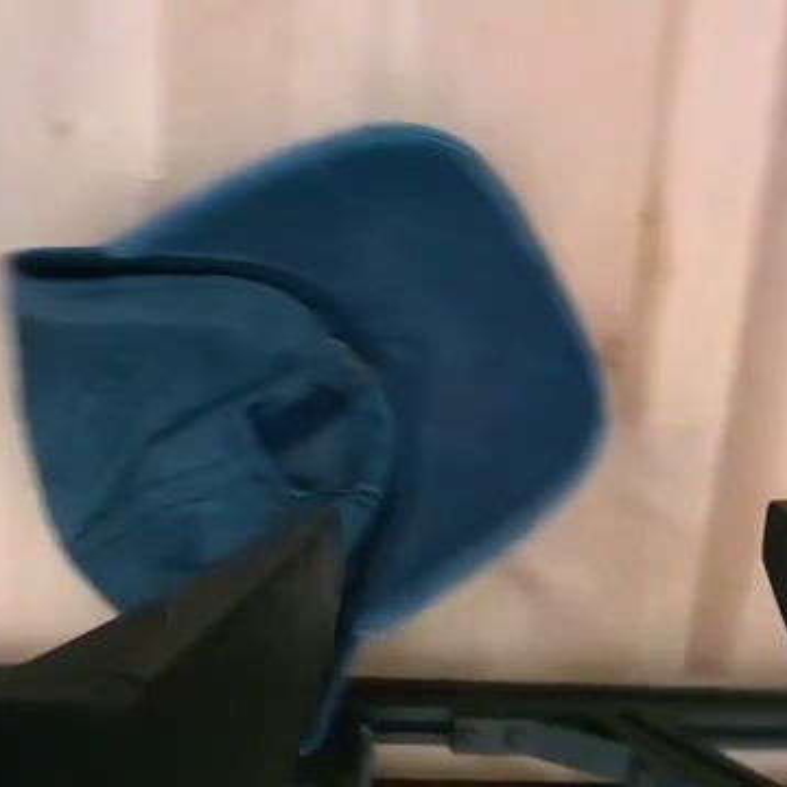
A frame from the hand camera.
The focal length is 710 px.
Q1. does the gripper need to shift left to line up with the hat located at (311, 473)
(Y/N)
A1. Y

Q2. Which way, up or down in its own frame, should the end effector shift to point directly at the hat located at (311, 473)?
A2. You'd move down.

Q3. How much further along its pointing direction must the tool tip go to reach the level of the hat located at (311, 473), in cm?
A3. Close to 15.7 centimeters.

